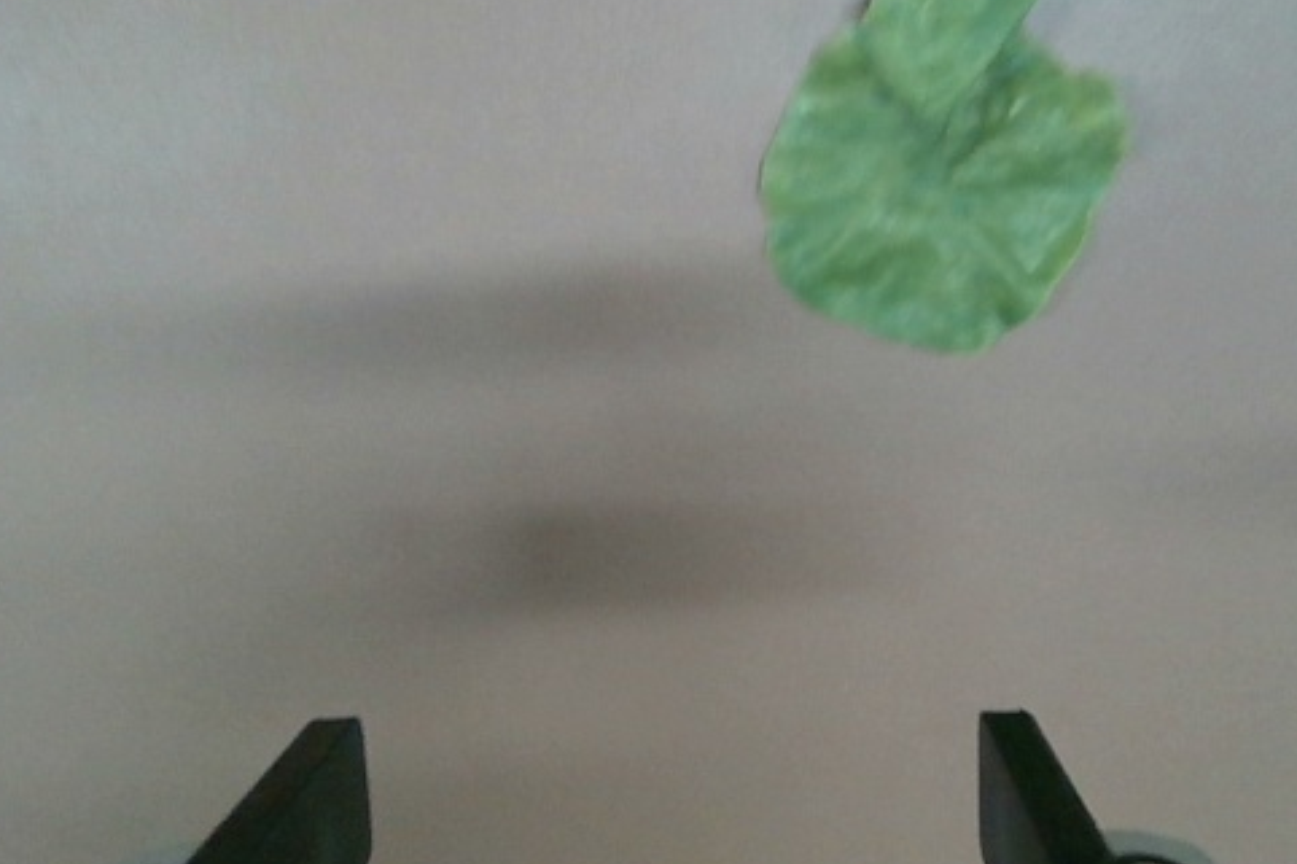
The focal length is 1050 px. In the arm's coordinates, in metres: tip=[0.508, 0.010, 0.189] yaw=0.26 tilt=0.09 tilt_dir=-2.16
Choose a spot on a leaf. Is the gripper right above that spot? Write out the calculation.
Leaf: at (937, 168)
Where the gripper would land: (743, 427)
Gap right in the picture ≈ 0.063 m
Gap up in the picture ≈ 0.085 m
Picture right, in the arm's axes = (cos(yaw), sin(yaw)) = (cos(0.26), sin(0.26)) = (0.966, 0.257)
Picture up, in the arm's axes = (-sin(yaw), cos(yaw)) = (-0.257, 0.966)
Move = gap right · picture right + gap up · picture up = 0.063 · (0.966, 0.257) + 0.085 · (-0.257, 0.966) = (0.039, 0.098) m
Goal = tip + move = (0.508, 0.010) + (0.039, 0.098) = (0.547, 0.108) m
Distance to move = √(0.039² + 0.098²) = 0.105 m
Lined up (within 0.02 m)? 0.105 ≥ 0.02, so no
